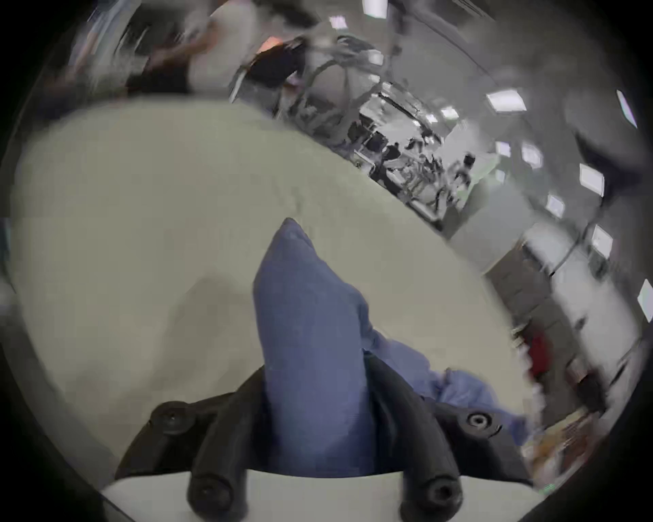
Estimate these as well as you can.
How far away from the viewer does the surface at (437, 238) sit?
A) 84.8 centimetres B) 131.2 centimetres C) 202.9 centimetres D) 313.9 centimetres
A
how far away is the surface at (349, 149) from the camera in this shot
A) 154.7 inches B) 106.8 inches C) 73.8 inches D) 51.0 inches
D
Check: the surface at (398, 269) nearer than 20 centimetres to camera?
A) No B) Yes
A
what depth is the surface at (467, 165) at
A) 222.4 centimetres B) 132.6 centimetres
A
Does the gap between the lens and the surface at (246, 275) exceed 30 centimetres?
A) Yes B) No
B
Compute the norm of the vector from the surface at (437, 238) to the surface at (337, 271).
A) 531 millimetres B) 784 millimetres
B
